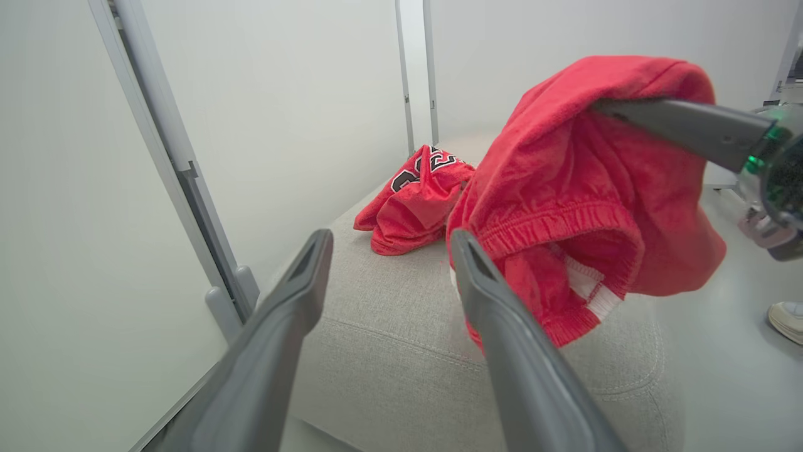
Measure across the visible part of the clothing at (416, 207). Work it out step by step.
Real span ~ 17.8 cm
Edge pixels: (376, 252), (460, 160)
Span in the image = sqrt((460 - 376)**2 + (252 - 160)**2) = 125 px
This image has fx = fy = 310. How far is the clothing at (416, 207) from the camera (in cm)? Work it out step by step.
Distance from the camera = focal length * real span / span in the image = 310 * 17.8 / 125 = 44.1 cm
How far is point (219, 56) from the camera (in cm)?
61.5
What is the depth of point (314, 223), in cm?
93.4
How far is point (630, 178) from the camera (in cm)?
17.2
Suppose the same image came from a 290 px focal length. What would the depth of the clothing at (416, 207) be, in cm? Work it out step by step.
Distance from the camera = focal length * real span / span in the image = 290 * 17.8 / 125 = 41.3 cm
